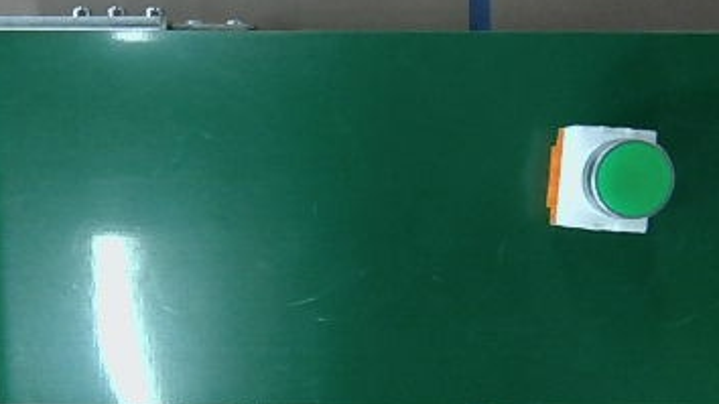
The distance from the camera to the button @ (x=624, y=175) is thirty-three centimetres.
Edge to edge, the button @ (x=624, y=175) spans three centimetres.
